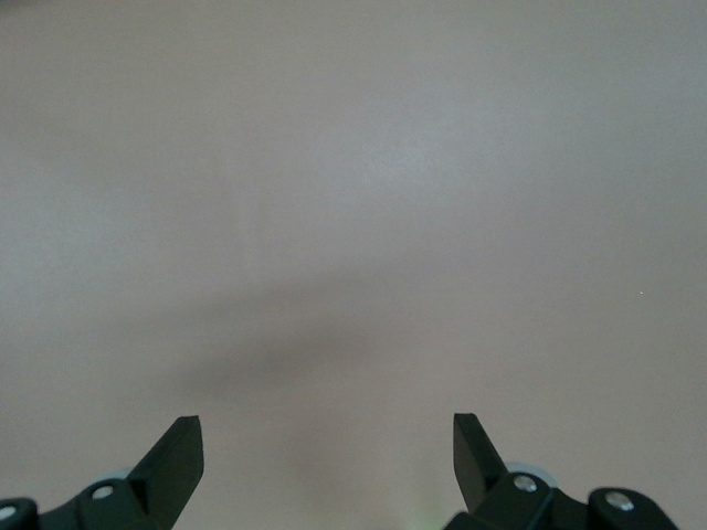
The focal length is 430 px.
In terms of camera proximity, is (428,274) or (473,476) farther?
(428,274)

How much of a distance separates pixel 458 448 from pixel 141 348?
0.62 m

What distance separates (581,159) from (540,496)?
2.016ft

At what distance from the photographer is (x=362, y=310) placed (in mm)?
637

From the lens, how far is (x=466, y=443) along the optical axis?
0.13m

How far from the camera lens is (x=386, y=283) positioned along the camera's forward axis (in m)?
0.63

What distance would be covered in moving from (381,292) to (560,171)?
12.18 inches

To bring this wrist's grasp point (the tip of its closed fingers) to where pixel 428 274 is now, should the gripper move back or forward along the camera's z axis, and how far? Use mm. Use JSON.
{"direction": "forward", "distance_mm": 466}

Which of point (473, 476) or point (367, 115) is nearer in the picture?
point (473, 476)

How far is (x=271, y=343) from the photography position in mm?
641

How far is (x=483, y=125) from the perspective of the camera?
23.79 inches

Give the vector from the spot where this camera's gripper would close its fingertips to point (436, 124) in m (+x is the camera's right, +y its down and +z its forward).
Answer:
(0.125, -0.262, 0.442)

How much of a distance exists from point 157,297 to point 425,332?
40.6cm

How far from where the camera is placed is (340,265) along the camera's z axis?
0.63m

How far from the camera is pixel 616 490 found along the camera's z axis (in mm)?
99

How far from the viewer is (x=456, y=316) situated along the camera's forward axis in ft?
2.08

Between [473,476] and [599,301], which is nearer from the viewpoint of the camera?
[473,476]

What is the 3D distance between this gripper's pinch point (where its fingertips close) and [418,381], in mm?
504

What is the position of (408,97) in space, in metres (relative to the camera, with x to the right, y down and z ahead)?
(0.073, -0.239, 0.603)

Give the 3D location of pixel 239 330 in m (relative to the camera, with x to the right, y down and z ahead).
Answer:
(-0.176, 0.096, 0.641)

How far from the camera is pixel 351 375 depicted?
0.64 m

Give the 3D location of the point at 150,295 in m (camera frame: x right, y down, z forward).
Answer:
(-0.309, 0.043, 0.639)

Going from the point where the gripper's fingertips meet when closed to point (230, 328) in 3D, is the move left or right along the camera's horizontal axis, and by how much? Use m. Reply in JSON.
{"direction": "left", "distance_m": 0.178}

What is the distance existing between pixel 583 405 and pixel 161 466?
0.68 metres

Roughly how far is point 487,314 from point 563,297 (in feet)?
0.38
